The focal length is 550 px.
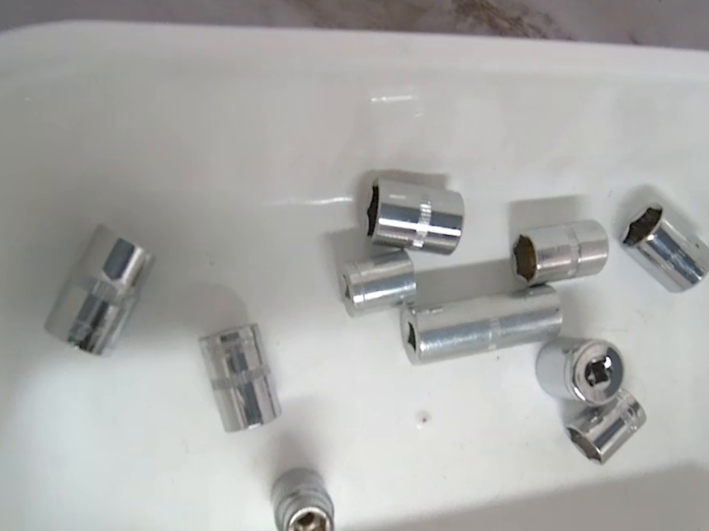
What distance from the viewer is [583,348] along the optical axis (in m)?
0.161

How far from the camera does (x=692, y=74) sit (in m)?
0.119

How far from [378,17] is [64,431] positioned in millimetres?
139

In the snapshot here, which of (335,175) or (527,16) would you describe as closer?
(335,175)

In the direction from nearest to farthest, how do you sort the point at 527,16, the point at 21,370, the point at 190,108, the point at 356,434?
the point at 190,108, the point at 21,370, the point at 356,434, the point at 527,16

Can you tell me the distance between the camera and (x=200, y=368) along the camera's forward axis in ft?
0.510

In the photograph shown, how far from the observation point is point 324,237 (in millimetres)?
163

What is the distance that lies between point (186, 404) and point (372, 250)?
6.7cm

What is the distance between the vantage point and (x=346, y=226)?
0.537ft

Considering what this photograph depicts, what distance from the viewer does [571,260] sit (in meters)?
0.167

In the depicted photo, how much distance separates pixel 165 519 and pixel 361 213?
9.8 centimetres

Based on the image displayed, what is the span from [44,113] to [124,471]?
9.2 centimetres

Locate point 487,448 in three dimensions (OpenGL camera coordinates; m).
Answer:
(0.043, -0.056, -0.171)

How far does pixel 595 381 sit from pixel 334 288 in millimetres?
84

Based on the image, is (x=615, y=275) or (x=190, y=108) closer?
(x=190, y=108)

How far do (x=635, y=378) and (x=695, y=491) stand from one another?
4.6cm

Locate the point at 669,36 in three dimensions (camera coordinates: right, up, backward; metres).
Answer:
(0.106, 0.070, -0.195)

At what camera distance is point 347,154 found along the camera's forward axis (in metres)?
0.138

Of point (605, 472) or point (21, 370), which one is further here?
point (605, 472)

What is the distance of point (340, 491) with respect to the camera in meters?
0.161

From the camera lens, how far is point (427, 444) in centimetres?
16.7

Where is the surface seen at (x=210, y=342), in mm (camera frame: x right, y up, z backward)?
(-38, -20, -151)

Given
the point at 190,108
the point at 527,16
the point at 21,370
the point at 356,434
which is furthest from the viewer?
the point at 527,16
